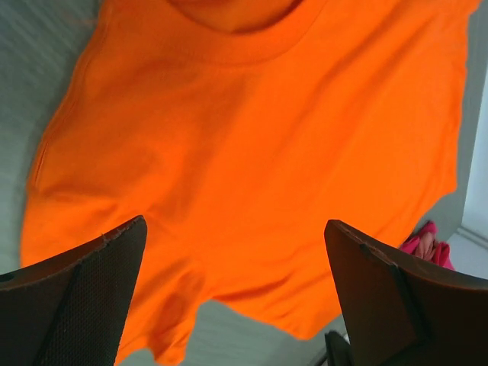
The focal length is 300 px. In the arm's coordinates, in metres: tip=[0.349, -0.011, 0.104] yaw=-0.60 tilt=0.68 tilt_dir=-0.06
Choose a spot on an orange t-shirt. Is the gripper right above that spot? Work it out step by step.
Orange t-shirt: at (242, 139)
Where the gripper would land: (166, 156)
Gap right in the picture ≈ 0.065 m
Gap up in the picture ≈ -0.001 m
Picture right, in the arm's axes = (cos(yaw), sin(yaw)) = (cos(-0.60), sin(-0.60)) = (0.825, -0.565)
Picture up, in the arm's axes = (-sin(yaw), cos(yaw)) = (0.565, 0.825)
Move = gap right × picture right + gap up × picture up = 0.065 × (0.825, -0.565) + (-0.001) × (0.565, 0.825) = (0.053, -0.038) m
Target = tip + move = (0.349, -0.011) + (0.053, -0.038) = (0.402, -0.049) m
Distance to move = √(0.053² + (-0.038)²) = 0.065 m
Lined up (within 0.02 m)? 0.065 ≥ 0.02, so no
